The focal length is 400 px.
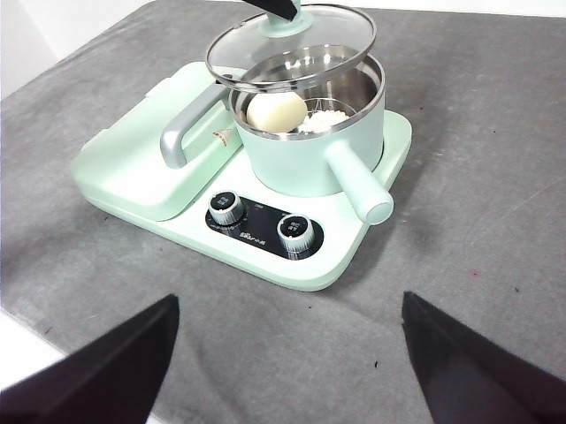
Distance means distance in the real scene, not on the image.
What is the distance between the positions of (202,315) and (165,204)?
0.400ft

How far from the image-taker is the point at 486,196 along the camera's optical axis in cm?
44.7

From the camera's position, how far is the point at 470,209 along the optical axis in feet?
1.44

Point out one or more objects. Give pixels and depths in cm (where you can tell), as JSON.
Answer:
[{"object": "glass lid", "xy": [292, 45]}, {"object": "pleated bun", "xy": [326, 119]}, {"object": "griddle lid", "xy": [142, 159], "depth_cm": 45.4}, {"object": "small steamer", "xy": [309, 132], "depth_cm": 35.5}, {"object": "smooth bun", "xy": [276, 111], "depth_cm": 39.8}]

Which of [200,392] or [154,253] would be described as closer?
[200,392]

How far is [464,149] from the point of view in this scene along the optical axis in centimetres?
50.0

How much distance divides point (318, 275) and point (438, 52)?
48.1cm

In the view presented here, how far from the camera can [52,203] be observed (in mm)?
573

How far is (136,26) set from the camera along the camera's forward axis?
0.95 meters

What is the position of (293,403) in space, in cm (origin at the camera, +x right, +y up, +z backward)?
(0.3, -16.4, -34.1)

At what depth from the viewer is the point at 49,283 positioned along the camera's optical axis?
1.564ft

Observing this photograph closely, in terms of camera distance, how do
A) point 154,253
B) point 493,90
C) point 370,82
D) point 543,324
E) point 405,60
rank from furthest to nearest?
point 405,60 > point 493,90 > point 154,253 > point 370,82 > point 543,324

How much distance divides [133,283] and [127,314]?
0.127 feet

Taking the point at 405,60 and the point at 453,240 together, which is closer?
the point at 453,240

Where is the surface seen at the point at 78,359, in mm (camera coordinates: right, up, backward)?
(-44, -31, -84)

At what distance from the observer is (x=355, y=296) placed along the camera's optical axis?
0.40 metres

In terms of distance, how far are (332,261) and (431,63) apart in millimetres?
433

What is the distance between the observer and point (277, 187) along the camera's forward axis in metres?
0.42
